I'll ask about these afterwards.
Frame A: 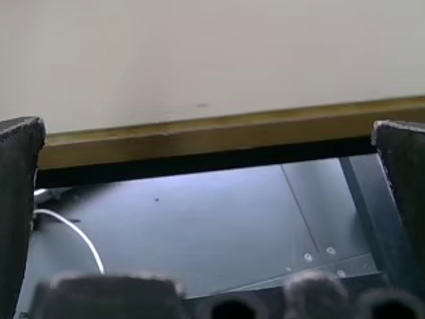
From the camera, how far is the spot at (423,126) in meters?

0.094

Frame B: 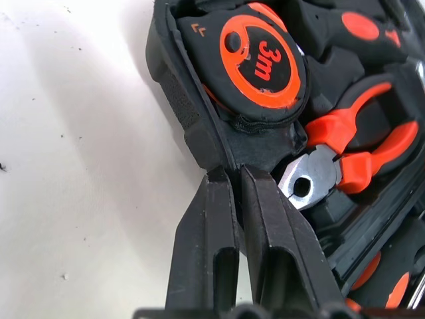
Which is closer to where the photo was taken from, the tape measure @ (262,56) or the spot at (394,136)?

tape measure @ (262,56)

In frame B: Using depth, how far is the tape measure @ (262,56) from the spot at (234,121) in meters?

0.033

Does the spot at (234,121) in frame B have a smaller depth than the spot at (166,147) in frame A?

Yes.

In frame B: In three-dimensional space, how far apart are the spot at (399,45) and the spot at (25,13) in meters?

0.202

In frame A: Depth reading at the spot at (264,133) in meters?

0.193

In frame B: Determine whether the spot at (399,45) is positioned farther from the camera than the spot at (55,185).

Yes.

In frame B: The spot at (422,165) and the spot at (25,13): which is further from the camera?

spot at (422,165)

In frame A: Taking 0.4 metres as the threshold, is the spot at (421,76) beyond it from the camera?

No.

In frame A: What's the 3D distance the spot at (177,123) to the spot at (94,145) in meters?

0.030

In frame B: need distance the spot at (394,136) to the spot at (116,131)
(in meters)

0.146

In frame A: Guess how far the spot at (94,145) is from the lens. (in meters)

0.185

